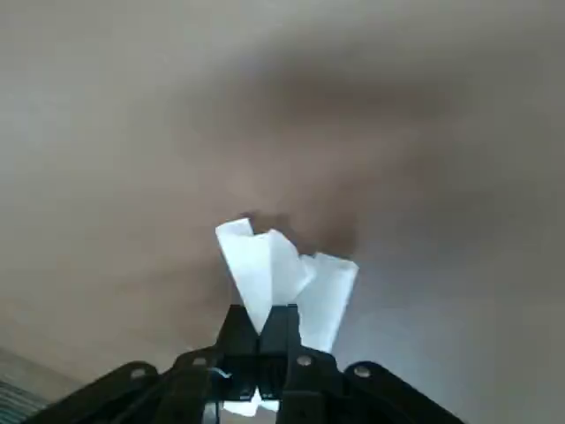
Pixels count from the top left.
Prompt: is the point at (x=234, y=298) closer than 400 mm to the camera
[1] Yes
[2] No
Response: 1

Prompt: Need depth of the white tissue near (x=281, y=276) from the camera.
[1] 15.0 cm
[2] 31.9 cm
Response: 1

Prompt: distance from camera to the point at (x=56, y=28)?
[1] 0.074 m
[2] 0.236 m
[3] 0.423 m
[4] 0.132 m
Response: 4

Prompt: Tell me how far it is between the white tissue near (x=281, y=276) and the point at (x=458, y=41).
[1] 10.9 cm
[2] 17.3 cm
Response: 1

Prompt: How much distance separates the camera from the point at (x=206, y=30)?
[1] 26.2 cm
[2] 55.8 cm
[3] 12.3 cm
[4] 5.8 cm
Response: 3

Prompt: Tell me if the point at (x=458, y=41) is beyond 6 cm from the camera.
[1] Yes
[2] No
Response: 1

